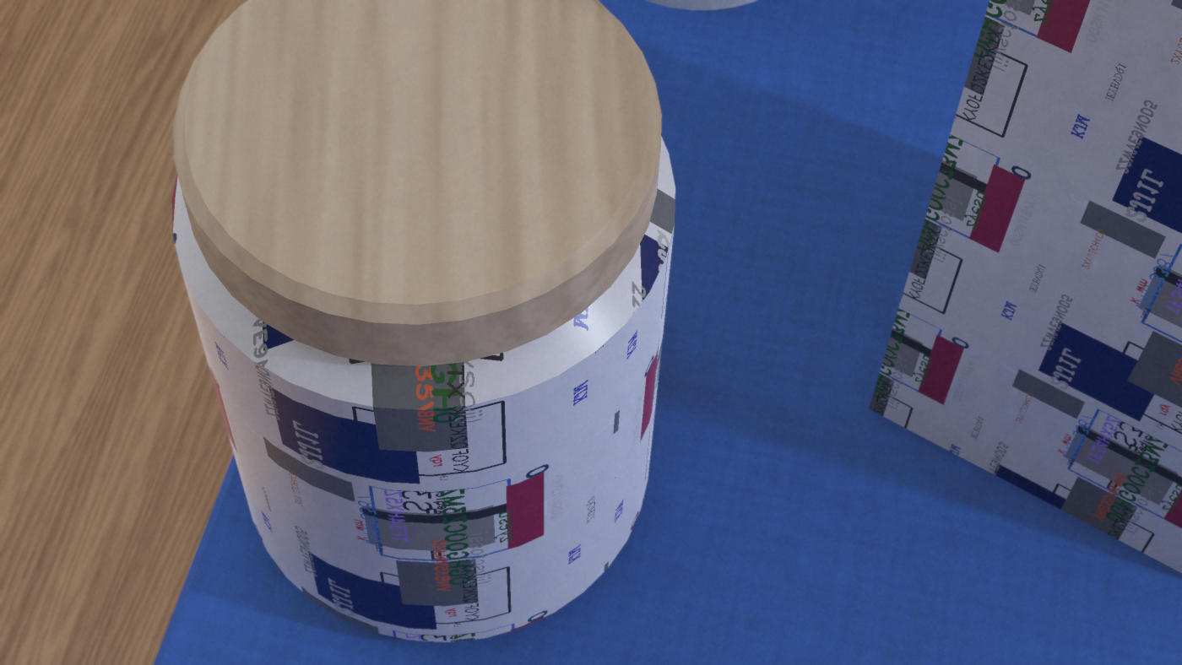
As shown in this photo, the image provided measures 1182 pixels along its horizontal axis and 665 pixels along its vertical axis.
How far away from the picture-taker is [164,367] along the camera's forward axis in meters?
1.227

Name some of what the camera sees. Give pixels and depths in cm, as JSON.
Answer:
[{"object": "jar", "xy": [430, 295], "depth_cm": 25.7}]

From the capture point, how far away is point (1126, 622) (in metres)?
0.353

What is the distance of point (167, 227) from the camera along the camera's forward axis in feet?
4.225

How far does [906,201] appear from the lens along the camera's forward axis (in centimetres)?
40.6

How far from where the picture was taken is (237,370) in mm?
283

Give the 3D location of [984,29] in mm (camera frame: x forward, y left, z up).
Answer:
(280, -59, 46)

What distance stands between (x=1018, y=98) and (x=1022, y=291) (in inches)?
1.81

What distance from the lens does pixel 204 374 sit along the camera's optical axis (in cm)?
122.5

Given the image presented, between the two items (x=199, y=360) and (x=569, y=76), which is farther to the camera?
(x=199, y=360)

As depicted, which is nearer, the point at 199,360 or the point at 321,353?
the point at 321,353

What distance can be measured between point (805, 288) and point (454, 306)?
15.1 cm

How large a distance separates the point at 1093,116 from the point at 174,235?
0.463ft

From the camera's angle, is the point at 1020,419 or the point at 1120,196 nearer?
the point at 1120,196

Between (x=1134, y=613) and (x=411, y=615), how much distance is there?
137 mm

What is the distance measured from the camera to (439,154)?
0.886ft

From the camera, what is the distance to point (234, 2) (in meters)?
1.400

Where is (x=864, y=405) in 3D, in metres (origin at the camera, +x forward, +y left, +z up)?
(0.378, -0.055, -0.015)
